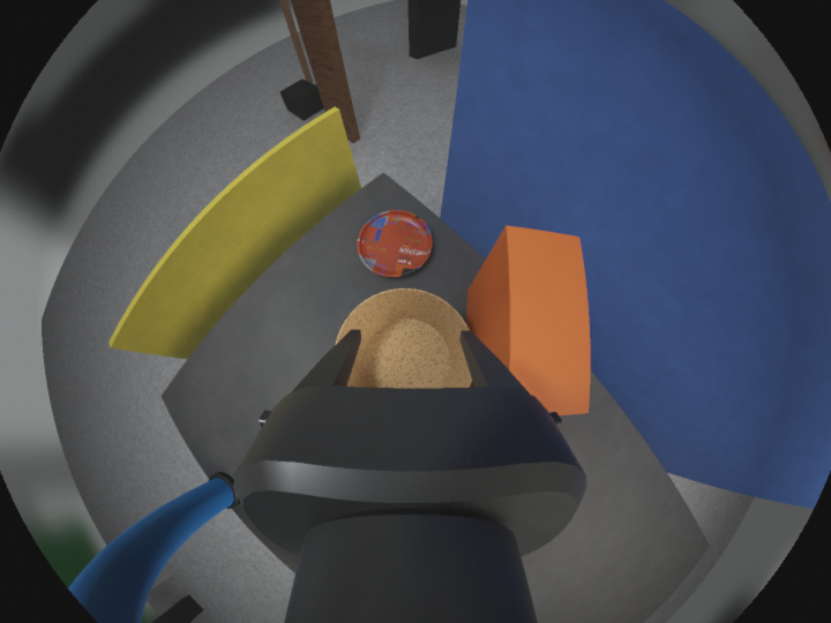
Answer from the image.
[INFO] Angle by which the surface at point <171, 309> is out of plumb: 0°
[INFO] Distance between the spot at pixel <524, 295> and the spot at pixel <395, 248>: 339 mm
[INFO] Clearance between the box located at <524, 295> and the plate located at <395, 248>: 97 mm
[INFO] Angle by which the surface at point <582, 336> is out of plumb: 90°
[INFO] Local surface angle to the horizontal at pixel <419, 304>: 80°
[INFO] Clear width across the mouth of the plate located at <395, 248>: 142 mm
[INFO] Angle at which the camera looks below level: 78°
